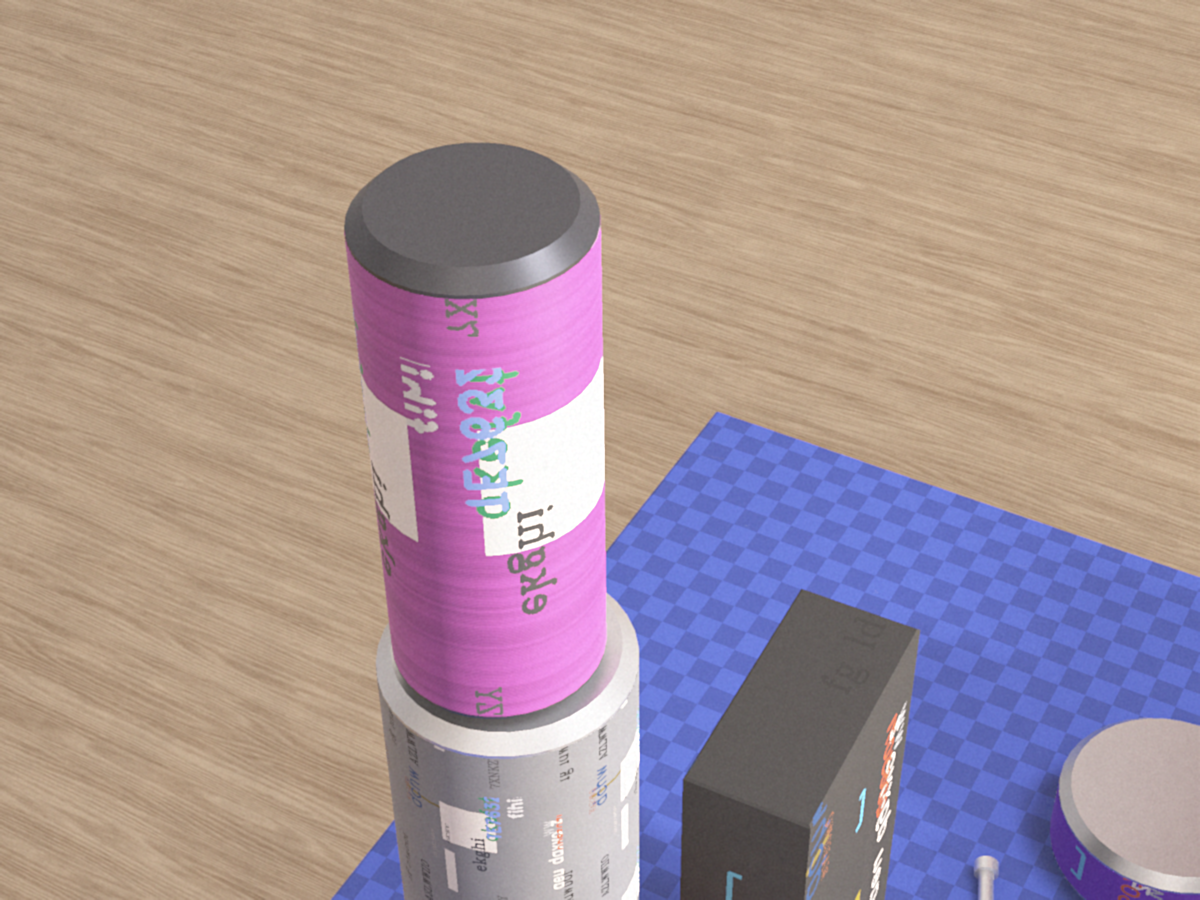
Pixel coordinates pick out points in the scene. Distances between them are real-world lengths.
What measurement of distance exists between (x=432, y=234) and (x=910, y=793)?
481 mm

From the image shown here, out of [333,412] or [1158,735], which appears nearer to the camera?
[1158,735]

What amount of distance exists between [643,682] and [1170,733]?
21.8cm

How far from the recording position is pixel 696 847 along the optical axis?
2.045 ft

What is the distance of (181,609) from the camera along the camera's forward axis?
204.1cm

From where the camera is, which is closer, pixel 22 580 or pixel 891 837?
pixel 891 837

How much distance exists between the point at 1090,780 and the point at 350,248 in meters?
0.47

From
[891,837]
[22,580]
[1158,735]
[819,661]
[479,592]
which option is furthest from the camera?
[22,580]

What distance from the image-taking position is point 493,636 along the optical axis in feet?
1.53

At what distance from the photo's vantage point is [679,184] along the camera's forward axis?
259.5 cm

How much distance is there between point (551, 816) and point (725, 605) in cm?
40.8

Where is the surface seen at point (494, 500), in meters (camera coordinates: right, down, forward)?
(-0.023, 0.011, 0.440)

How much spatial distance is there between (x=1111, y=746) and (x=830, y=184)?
1.85 metres

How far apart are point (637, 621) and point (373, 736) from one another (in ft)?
3.46

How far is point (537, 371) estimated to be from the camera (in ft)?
1.38

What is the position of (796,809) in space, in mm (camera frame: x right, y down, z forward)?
(57, 105, 596)

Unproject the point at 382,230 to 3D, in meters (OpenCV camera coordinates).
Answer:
(-0.044, -0.044, 0.413)

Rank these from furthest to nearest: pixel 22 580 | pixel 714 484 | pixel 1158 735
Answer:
1. pixel 22 580
2. pixel 714 484
3. pixel 1158 735

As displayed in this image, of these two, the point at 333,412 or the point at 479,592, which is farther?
the point at 333,412

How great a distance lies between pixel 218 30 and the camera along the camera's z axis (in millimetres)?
2899

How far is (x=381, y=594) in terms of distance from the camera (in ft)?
6.74

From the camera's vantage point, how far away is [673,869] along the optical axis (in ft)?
2.63

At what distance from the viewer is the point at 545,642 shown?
474mm
